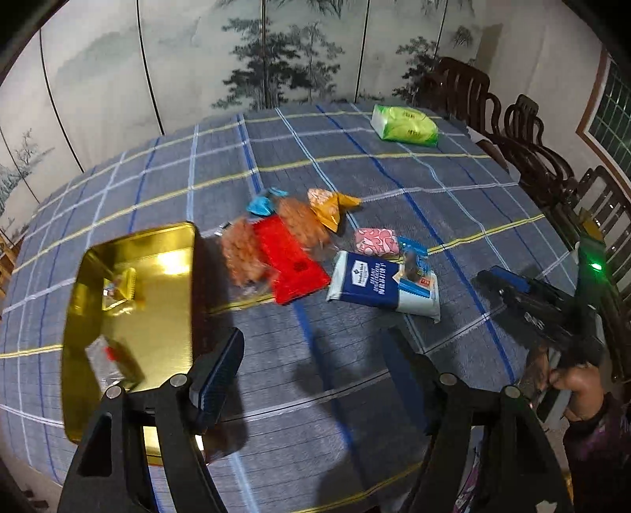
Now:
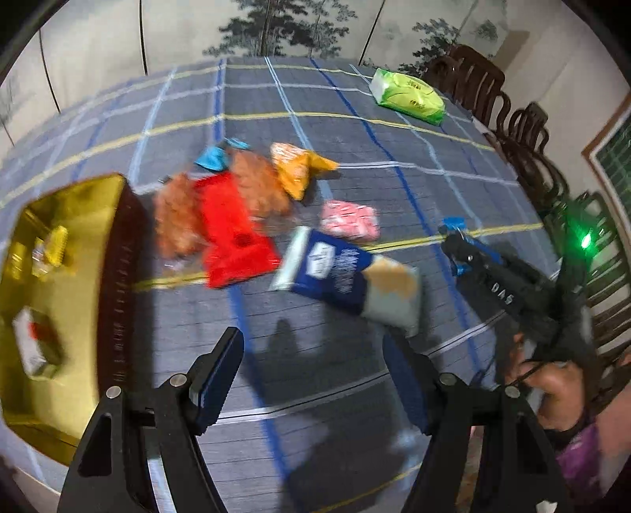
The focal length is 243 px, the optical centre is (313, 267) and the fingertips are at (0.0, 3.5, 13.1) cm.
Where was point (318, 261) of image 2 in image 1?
[357, 274]
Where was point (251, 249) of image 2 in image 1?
[307, 272]
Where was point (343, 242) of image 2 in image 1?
[374, 258]
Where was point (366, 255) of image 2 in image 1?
[393, 266]
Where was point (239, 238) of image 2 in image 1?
[295, 265]
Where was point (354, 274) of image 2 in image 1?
[385, 280]
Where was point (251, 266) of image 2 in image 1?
[309, 284]
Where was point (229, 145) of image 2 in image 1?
[272, 194]
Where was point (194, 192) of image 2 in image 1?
[254, 233]
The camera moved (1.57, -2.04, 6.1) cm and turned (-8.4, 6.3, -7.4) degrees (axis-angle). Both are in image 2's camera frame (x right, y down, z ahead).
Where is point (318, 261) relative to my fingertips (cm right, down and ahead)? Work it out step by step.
Same point in image 1: (357, 274)
Lens distortion: small
Corrected for the turn = (357, 274) rotated by (8.4, -6.3, 7.4) degrees = (331, 242)
Disparity in y = 242 - 261 = -19 px
Pixels from centre = 242 - 267 = -25 px
Depth = (focal length * move down - pixels from centre * move ahead) / disparity = (243 * (-2.04) - (-25) * 6.1) / (-19) = (-495.72 - (-152.5)) / (-19) = -343.22 / (-19) = 18.1 cm
Right of the camera = (x - centre x) * depth / focal length = (318 - 313) * 18.1 / 243 = 0.4 cm
Down from the camera = (y - centre y) * depth / focal length = (261 - 267) * 18.1 / 243 = -0.4 cm
From the fingertips = (right, down, depth) - fingertips = (0.4, -0.4, 18.1) - (0.0, 3.5, 13.1) = (0.4, -3.9, 5.0) cm
Would closing now pinch that exact spot? no
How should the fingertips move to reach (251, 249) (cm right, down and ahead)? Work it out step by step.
Same point in image 1: (307, 272)
Lens distortion: small
Corrected for the turn = (307, 272) rotated by (8.4, -6.3, 7.4) degrees = (282, 234)
Disparity in x = 282 - 251 = 31 px
Pixels from centre = 282 - 313 = -31 px
Depth = (focal length * move right - pixels from centre * move ahead) / disparity = (243 * 1.57 - (-31) * 6.1) / 31 = (381.51 - (-189.1)) / 31 = 570.61 / 31 = 18.4 cm
Right of the camera ~ -4.9 cm
Down from the camera ~ -1.4 cm
From the fingertips = (right, down, depth) - fingertips = (-4.9, -1.4, 18.4) - (0.0, 3.5, 13.1) = (-4.9, -4.9, 5.3) cm
Would closing now pinch that exact spot? no
